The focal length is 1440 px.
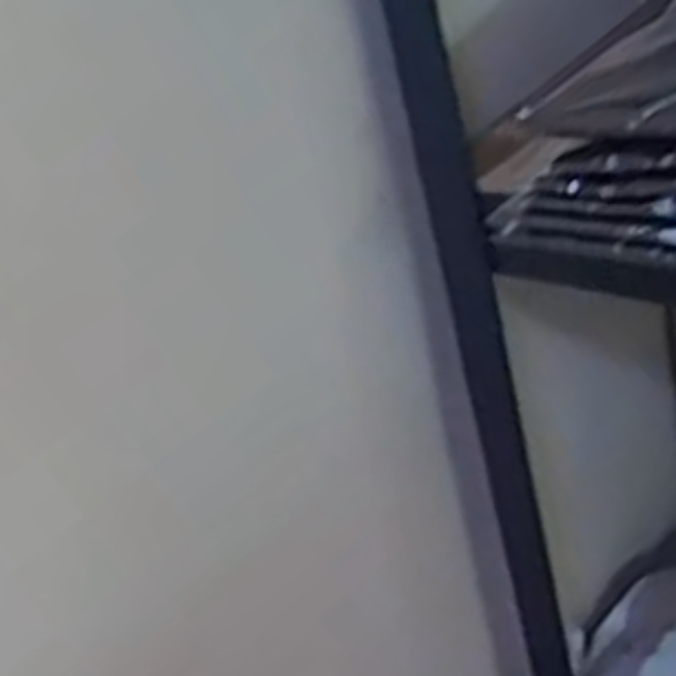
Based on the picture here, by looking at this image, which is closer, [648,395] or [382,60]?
[382,60]

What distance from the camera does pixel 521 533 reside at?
0.864 meters

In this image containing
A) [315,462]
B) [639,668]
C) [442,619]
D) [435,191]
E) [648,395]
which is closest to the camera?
[435,191]

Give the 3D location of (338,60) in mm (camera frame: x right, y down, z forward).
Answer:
(0, -145, 758)

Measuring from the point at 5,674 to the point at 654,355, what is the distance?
57.6 cm

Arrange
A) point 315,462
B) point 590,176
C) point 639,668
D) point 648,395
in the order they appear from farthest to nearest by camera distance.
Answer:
point 648,395 > point 639,668 > point 315,462 > point 590,176

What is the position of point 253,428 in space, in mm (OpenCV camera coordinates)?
(-46, 51, 809)

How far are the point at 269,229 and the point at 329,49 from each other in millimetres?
102

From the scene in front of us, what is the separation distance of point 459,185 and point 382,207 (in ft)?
0.240

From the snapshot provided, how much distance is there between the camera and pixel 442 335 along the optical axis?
84.2cm

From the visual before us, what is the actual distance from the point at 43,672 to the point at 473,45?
48.5 cm

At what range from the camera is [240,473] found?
810 millimetres

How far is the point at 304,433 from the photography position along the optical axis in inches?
32.19

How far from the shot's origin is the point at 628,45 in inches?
27.43

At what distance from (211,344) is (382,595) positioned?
0.618 feet

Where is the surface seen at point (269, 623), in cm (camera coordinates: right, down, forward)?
(-3.9, 16.2, 82.0)

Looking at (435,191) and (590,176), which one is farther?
(435,191)

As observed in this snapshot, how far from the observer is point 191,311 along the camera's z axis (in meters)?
0.789

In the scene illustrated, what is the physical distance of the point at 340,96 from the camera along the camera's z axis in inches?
30.20

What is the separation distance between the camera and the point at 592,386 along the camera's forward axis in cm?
115.2

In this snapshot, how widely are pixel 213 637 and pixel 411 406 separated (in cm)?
17.5

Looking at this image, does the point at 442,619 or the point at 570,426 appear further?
the point at 570,426

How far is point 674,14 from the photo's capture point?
67.1cm
